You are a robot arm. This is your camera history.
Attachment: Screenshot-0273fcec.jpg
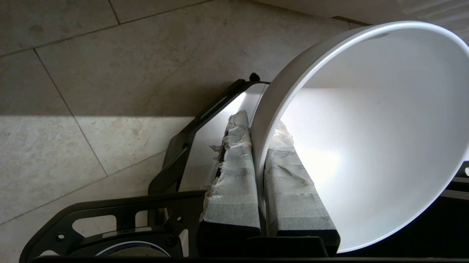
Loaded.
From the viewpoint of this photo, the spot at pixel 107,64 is 22.2 inches away.
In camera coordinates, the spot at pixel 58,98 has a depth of 21.2 inches.
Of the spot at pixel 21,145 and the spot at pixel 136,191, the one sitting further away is the spot at pixel 136,191.
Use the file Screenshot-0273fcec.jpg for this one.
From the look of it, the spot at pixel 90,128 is 22.8 inches from the camera.
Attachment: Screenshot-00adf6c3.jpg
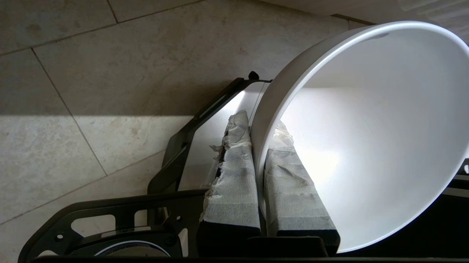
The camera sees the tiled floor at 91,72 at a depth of 21.8 inches.
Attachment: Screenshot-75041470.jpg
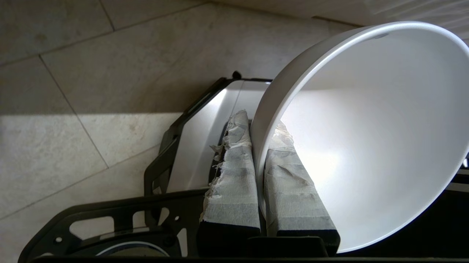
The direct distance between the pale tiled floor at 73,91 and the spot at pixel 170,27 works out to 12.3 inches.
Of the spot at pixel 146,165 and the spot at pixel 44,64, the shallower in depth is the spot at pixel 44,64.
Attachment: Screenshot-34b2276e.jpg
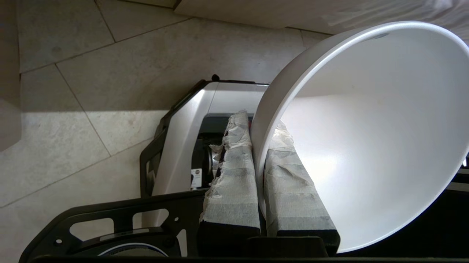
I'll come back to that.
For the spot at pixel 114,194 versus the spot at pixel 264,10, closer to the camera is the spot at pixel 264,10.
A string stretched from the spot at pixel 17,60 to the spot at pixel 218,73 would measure 23.4 inches.
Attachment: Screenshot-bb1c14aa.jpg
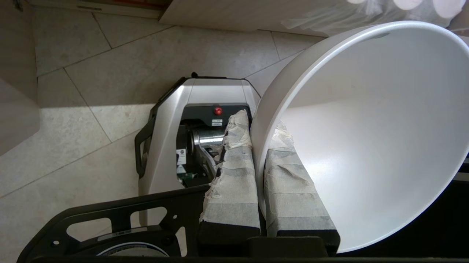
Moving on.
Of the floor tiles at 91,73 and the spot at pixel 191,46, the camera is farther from the spot at pixel 191,46.
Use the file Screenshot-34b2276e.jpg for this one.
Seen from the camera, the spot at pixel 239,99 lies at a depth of 27.8 inches.
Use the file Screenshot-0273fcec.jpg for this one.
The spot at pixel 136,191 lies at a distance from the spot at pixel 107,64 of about 13.4 inches.
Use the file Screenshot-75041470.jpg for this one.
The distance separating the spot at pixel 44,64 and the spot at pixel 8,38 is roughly 3.1 inches.
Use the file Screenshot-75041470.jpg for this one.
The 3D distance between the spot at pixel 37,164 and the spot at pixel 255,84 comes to 23.5 inches.
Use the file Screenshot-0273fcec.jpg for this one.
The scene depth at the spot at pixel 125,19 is 21.9 inches.
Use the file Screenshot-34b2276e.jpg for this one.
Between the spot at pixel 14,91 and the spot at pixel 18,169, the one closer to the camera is the spot at pixel 14,91.
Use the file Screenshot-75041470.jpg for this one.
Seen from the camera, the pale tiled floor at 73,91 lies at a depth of 24.0 inches.
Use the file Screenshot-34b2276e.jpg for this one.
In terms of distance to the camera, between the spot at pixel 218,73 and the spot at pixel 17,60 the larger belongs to the spot at pixel 218,73.
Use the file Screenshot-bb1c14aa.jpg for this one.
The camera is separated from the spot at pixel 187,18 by 34.5 inches.
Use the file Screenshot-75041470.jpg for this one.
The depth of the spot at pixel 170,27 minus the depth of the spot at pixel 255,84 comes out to 5.0 inches.
